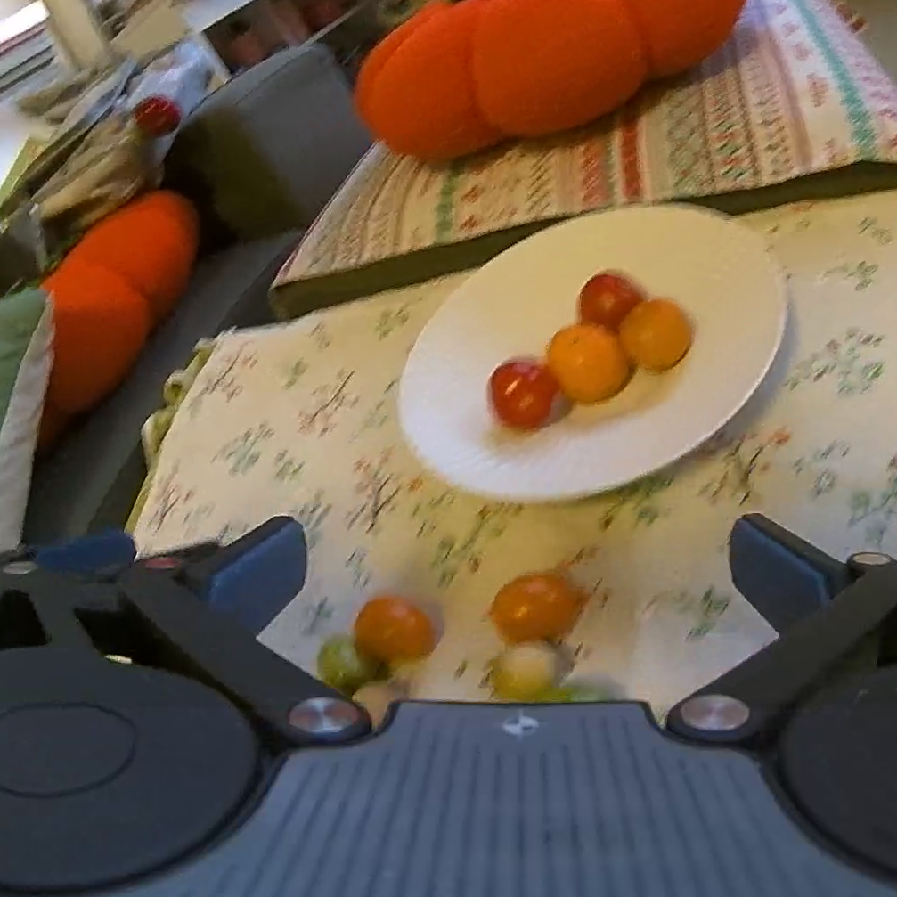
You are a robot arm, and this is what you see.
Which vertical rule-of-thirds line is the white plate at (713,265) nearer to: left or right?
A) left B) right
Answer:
B) right
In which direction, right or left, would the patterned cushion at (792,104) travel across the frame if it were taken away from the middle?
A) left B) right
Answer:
B) right
